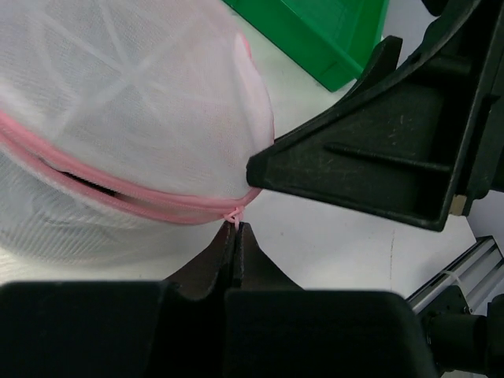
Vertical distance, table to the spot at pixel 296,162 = 173 mm
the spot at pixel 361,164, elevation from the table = 187 mm
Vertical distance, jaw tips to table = 136 mm
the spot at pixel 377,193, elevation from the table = 186 mm
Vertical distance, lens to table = 266 mm
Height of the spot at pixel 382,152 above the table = 194 mm
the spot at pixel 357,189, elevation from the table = 182 mm
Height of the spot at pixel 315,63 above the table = 23 mm
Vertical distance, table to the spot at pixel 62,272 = 0 mm
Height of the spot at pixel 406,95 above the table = 207 mm
